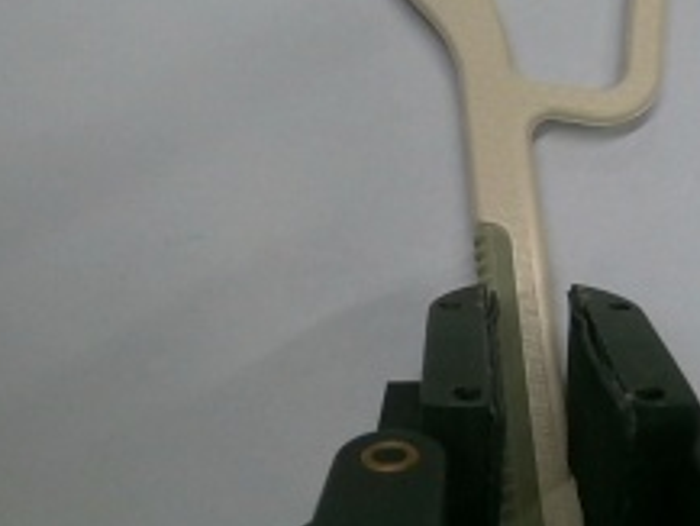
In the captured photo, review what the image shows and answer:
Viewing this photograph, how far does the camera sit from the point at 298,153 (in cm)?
12.8

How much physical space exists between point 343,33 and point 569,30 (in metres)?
0.043

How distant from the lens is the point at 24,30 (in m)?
0.146

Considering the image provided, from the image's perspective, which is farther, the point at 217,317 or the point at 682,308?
the point at 217,317

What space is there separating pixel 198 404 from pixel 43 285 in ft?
0.113

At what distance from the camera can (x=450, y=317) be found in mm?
88

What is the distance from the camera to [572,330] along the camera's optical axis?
0.284ft

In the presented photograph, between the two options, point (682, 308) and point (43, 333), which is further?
point (43, 333)

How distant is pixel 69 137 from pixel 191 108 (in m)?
0.022

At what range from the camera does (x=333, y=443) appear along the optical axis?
0.352 ft

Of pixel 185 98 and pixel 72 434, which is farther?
pixel 185 98

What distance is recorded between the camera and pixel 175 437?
4.41 inches

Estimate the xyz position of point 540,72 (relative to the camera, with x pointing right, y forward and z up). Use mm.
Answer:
(31, 112, 31)

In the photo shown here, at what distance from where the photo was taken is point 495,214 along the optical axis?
97mm

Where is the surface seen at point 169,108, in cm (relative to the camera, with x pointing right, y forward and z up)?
(-3.2, 13.5, 2.8)

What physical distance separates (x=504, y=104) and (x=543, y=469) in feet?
0.180

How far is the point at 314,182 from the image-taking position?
0.126 metres

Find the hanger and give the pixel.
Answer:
(520, 211)
